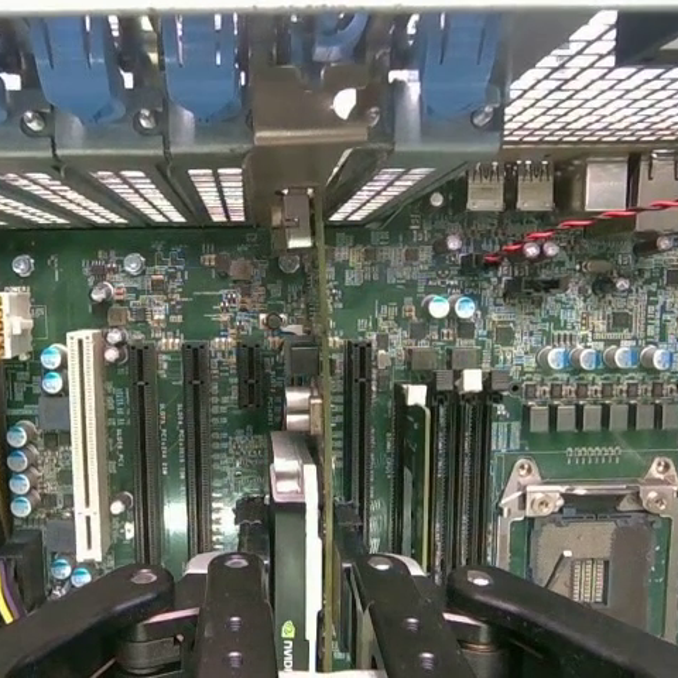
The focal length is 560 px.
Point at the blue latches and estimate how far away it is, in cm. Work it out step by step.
Position in the image: (201, 65)
Edges: (165, 72), (239, 65)
Size in the image = √((239 - 165)² + (72 - 65)²) = 74 px
Real size ≈ 1.2 cm
Depth = focal length × real size / size in the image = 560 × 1.2 / 74 = 9.1 cm
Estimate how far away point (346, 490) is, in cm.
21.7
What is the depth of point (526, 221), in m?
0.211
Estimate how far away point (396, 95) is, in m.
0.100
